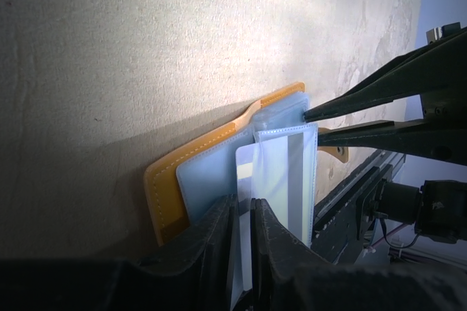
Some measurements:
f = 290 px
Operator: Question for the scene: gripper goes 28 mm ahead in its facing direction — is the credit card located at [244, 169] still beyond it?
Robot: No.
